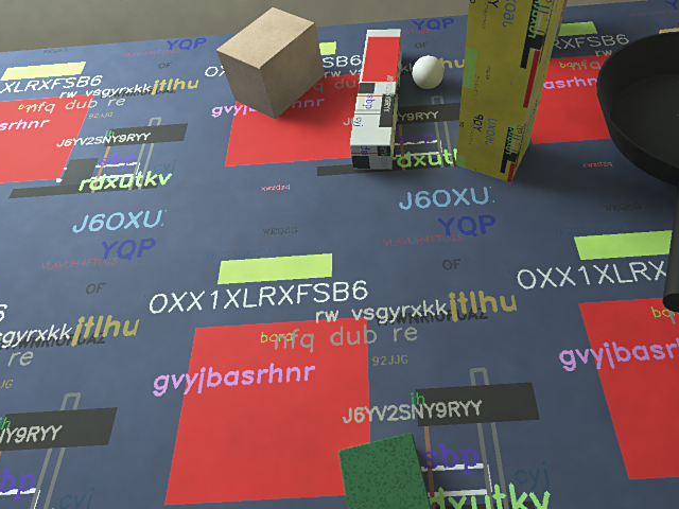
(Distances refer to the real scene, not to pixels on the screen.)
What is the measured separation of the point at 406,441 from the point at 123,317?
30.1 centimetres

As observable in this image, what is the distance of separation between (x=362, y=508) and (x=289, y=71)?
0.49 m

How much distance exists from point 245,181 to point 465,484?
0.39 meters

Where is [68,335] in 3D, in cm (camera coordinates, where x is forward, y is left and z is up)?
(50.9, 25.7, -7.7)

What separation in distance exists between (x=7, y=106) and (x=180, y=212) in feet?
1.12

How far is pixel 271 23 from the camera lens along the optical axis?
24.75 inches

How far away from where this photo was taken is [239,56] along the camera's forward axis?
59.9 centimetres

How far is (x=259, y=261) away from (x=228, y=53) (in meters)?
0.26

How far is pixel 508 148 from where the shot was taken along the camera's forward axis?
0.51 meters

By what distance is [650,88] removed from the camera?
589mm

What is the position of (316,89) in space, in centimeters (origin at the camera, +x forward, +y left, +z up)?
(66.8, 2.9, 21.6)

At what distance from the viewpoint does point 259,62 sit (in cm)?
58.9

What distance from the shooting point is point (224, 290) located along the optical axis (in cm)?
51.4

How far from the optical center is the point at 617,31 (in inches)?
26.06

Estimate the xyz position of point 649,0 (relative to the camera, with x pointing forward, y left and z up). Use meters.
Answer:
(0.691, -0.444, 0.364)

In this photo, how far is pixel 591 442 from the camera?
388 mm

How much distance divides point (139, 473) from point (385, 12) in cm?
84.2

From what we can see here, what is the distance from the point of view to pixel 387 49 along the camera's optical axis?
63.6cm
